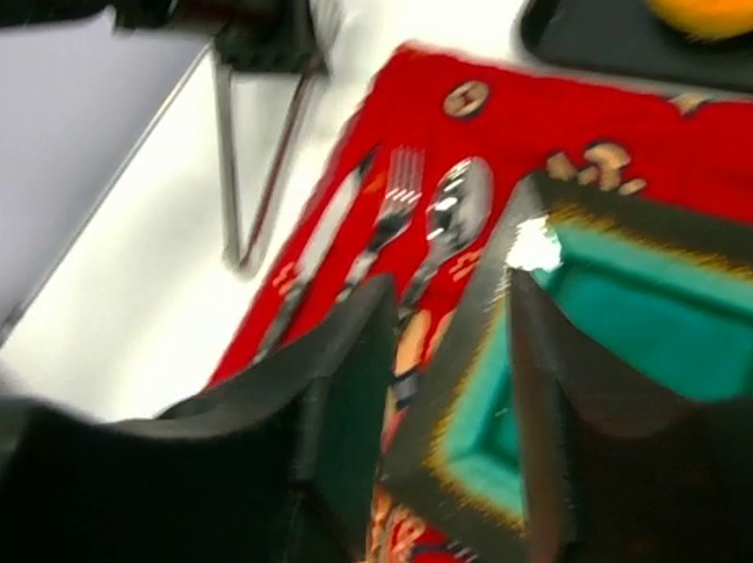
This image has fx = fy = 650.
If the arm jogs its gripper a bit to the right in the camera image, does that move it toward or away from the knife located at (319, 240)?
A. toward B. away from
B.
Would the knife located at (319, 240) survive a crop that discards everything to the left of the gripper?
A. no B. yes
A.
